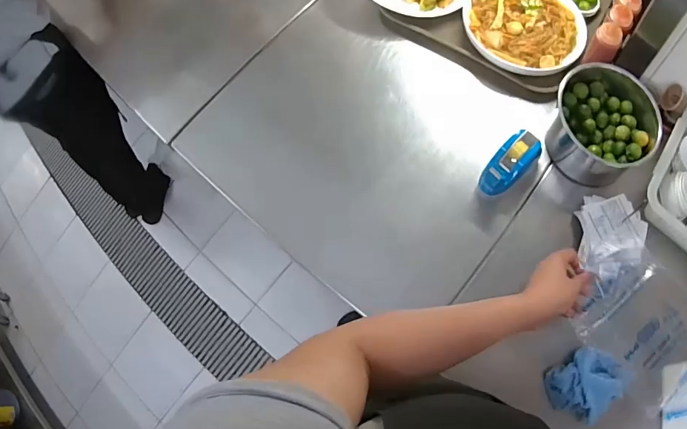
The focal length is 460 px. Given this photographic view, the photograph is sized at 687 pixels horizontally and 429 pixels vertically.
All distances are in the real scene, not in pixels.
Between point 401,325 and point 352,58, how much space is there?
0.536m

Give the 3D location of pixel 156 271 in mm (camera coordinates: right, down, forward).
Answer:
(-731, 225, 1661)

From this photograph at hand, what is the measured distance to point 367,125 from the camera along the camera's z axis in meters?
0.786

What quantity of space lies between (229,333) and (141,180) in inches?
25.16

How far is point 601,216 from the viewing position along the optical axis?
613 mm

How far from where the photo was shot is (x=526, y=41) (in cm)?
71.5

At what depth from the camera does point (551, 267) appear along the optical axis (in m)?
0.539

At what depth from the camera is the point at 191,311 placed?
161.0cm

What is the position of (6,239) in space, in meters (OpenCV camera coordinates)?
(-1.678, 0.139, 1.799)

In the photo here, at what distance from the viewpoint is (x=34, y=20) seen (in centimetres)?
79.8

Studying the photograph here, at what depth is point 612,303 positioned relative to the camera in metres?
0.542

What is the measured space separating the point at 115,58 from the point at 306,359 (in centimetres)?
88.2

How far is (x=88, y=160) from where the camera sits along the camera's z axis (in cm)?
153.1

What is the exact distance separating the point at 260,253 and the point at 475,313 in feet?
3.785

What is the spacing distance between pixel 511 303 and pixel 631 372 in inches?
9.00

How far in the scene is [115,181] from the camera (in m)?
1.599

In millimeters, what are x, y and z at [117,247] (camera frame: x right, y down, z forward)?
(-929, 139, 1709)
